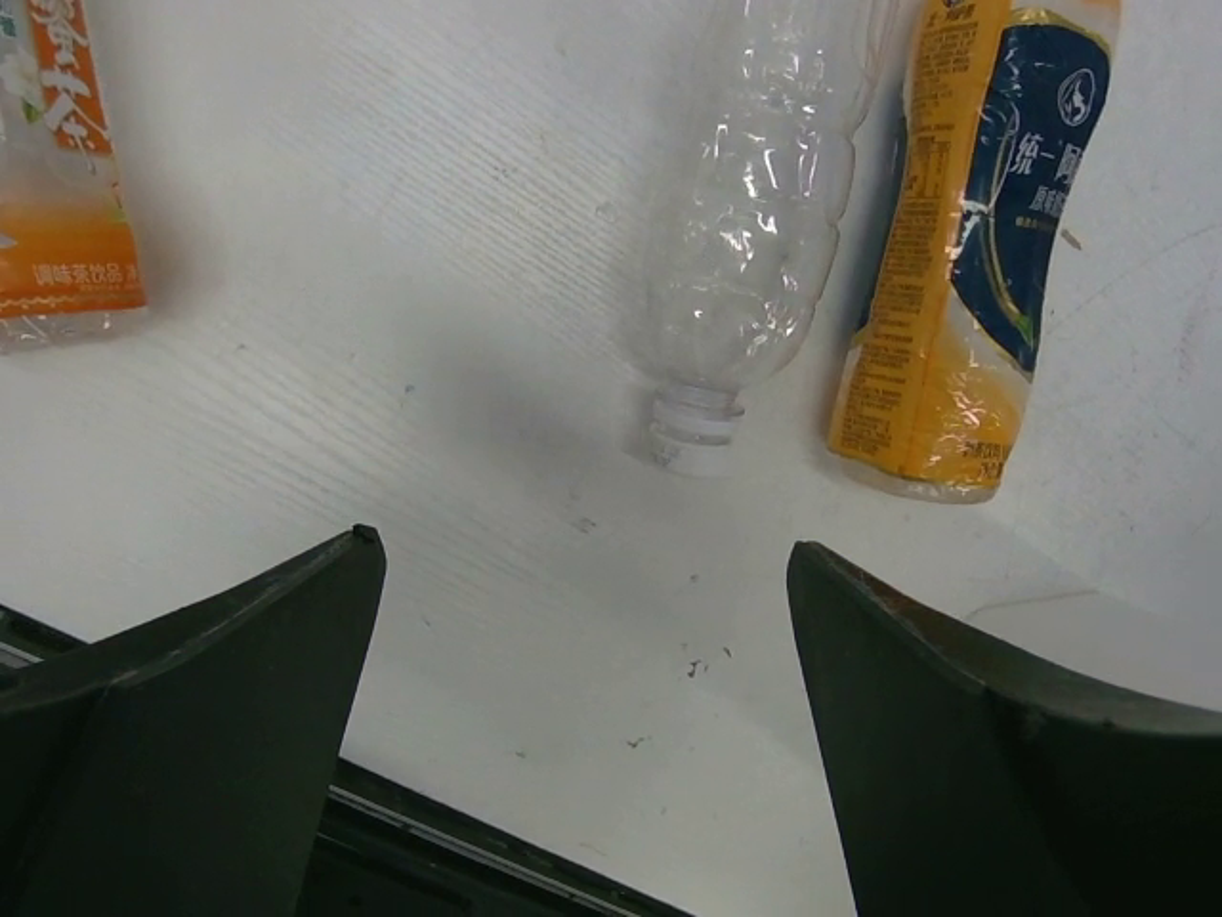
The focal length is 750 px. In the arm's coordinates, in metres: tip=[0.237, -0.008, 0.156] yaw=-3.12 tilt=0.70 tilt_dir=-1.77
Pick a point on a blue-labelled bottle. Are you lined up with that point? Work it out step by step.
Blue-labelled bottle: pixel (965, 249)
Where the gripper would land if it went straight down: (530, 434)
Error right in the image ≈ 0.139 m
Error up in the image ≈ 0.068 m
Image right, in the arm's axes = (cos(yaw), sin(yaw)) = (cos(-3.12), sin(-3.12)) = (-1.000, -0.022)
Image up, in the arm's axes = (-sin(yaw), cos(yaw)) = (0.022, -1.000)
Move = error right × image right + error up × image up = 0.139 × (-1.000, -0.022) + 0.068 × (0.022, -1.000) = (-0.138, -0.071) m
Target = tip + move = (0.237, -0.008) + (-0.138, -0.071) = (0.099, -0.079) m
Length of the move = √((-0.138)² + (-0.071)²) = 0.155 m
Lined up (within 0.02 m)? 0.155 ≥ 0.02, so no
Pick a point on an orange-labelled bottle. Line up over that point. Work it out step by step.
Orange-labelled bottle: pixel (65, 172)
Where the gripper would land if it went straight down: (530, 434)
Error right in the image ≈ -0.128 m
Error up in the image ≈ 0.084 m
Image right, in the arm's axes = (cos(yaw), sin(yaw)) = (cos(-3.12), sin(-3.12)) = (-1.000, -0.022)
Image up, in the arm's axes = (-sin(yaw), cos(yaw)) = (0.022, -1.000)
Move = error right × image right + error up × image up = -0.128 × (-1.000, -0.022) + 0.084 × (0.022, -1.000) = (0.130, -0.081) m
Target = tip + move = (0.237, -0.008) + (0.130, -0.081) = (0.367, -0.089) m
Length of the move = √(0.130² + (-0.081)²) = 0.153 m
Lined up to begin with (within 0.02 m)? 0.153 ≥ 0.02, so no
